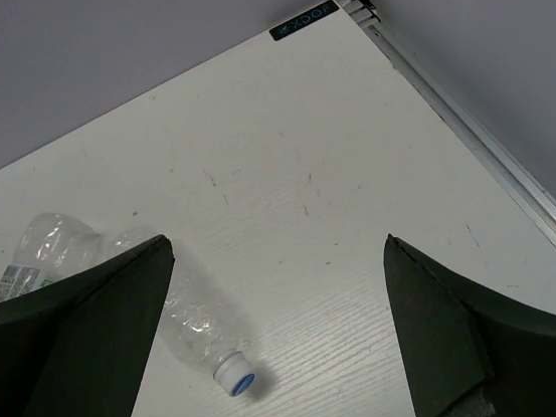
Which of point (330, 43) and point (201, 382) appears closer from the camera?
point (201, 382)

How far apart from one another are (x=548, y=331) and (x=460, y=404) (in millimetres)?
29

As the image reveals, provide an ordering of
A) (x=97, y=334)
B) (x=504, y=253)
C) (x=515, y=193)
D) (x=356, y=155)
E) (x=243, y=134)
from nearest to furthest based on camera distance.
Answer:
(x=97, y=334) < (x=504, y=253) < (x=515, y=193) < (x=356, y=155) < (x=243, y=134)

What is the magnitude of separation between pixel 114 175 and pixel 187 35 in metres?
0.231

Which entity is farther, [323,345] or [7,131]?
[7,131]

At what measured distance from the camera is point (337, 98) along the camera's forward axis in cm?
50.5

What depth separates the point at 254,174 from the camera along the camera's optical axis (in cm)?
48.8

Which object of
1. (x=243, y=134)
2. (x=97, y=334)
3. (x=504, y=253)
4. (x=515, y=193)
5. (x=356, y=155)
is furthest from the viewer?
(x=243, y=134)

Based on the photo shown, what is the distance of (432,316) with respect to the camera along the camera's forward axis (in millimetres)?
97

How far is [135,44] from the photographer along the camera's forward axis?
1.856 feet

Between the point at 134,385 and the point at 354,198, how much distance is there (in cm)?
34.2

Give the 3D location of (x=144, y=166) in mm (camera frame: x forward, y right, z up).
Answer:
(553, -186, 59)

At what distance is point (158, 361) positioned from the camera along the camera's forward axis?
0.412 m

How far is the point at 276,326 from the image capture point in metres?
0.391

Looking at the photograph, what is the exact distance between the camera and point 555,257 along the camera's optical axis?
0.341 m

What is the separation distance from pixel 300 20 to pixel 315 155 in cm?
26.1

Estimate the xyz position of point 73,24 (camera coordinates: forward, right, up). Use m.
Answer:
(0.518, -0.267, 0.241)

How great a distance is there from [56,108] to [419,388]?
648 mm

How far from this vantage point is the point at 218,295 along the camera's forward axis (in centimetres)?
42.6

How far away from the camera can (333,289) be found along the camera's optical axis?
391 mm

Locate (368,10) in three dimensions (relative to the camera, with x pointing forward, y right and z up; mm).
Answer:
(596, 140, 306)

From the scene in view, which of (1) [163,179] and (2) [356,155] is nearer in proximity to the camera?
(2) [356,155]

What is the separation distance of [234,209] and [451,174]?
0.247 meters
